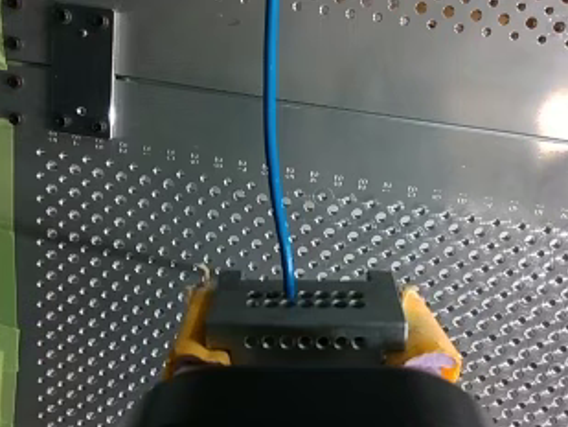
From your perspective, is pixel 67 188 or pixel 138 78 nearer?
pixel 138 78

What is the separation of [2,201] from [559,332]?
49.0 cm

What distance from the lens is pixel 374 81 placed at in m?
0.426

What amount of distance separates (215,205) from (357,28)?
17.9cm

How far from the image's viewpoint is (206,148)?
0.455m

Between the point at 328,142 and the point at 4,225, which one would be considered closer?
the point at 328,142

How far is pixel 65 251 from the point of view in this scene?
1.623ft

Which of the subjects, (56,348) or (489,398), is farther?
(56,348)

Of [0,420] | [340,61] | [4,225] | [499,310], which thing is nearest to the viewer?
[340,61]

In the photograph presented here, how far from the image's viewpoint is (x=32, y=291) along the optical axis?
0.509 m

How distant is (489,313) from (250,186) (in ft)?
0.749

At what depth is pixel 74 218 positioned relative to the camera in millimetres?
486

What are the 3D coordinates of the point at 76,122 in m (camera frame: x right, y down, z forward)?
(-0.168, -0.074, 0.458)

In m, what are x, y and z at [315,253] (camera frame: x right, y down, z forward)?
(0.027, 0.034, 0.467)

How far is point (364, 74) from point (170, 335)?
0.284 meters

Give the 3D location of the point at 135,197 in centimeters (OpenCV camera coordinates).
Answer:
(-12.6, -1.3, 47.4)

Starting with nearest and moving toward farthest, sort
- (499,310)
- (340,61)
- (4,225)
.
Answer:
(340,61)
(499,310)
(4,225)

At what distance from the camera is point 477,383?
1.577 feet

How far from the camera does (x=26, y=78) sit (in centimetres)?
45.8

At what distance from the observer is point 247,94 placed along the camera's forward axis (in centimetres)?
44.2

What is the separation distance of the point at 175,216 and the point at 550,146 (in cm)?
30.5

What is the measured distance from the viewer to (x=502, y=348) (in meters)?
0.472

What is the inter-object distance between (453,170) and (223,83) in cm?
19.3
